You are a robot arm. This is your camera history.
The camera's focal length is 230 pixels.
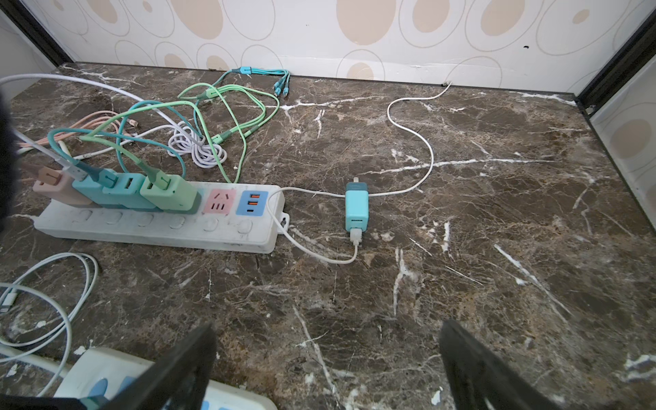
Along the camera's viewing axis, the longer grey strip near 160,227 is 27.1 cm out.
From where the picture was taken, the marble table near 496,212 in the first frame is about 29.1 cm away.
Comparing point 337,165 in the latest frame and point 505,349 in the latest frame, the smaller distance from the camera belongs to point 505,349 in the latest frame.
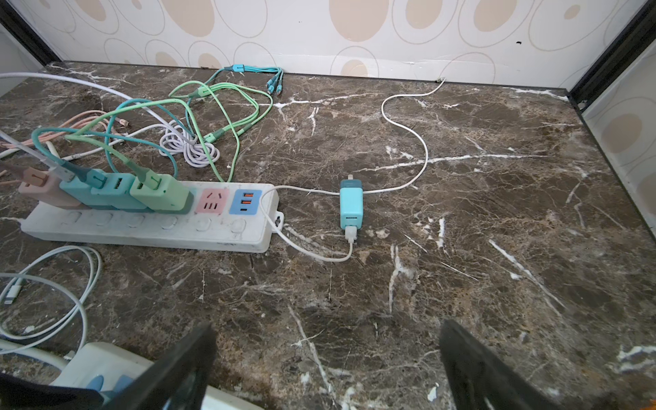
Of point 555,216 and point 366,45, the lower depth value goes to point 555,216.
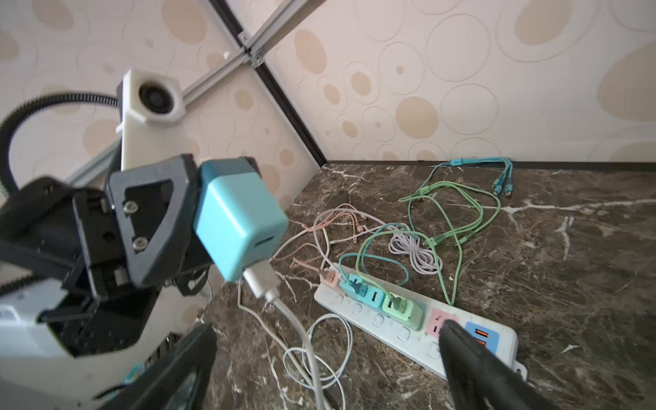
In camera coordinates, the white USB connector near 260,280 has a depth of 11.1 cm.
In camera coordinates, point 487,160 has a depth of 48.6 cm.
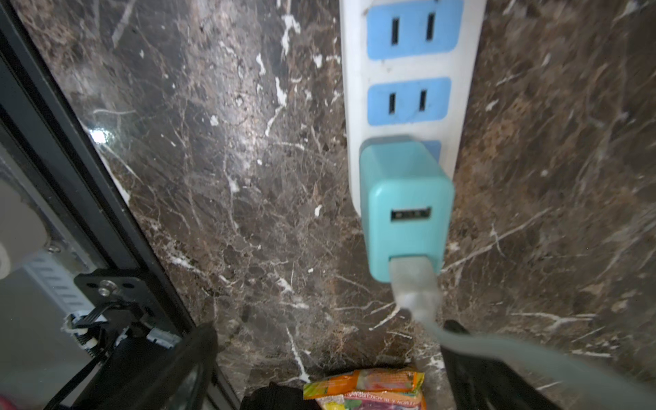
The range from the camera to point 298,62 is 11.7 cm.
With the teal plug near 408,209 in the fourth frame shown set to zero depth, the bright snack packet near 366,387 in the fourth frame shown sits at 15.5 cm.
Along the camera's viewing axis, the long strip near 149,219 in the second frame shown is 27.1 cm out.
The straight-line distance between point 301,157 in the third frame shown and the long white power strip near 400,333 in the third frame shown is 69.8 cm.
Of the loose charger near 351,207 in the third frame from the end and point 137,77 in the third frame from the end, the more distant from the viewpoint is point 137,77 in the third frame from the end.
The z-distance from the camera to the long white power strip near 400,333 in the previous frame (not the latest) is 31.8 cm.
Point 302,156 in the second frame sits 35.2 cm from the camera.
